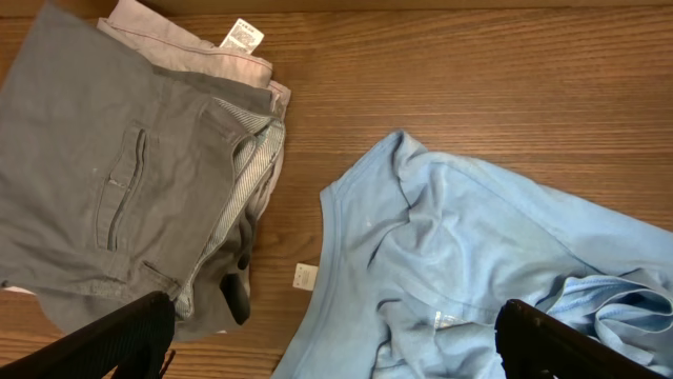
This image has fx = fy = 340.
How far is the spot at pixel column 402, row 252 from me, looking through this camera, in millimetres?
350 millimetres.
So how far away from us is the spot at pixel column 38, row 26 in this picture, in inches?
12.0 inches.
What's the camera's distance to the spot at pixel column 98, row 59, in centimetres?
30.4 centimetres.
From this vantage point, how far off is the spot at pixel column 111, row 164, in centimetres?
31.7 centimetres.
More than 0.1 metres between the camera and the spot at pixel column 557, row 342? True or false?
False.
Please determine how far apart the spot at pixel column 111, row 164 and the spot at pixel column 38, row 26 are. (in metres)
0.136 metres.
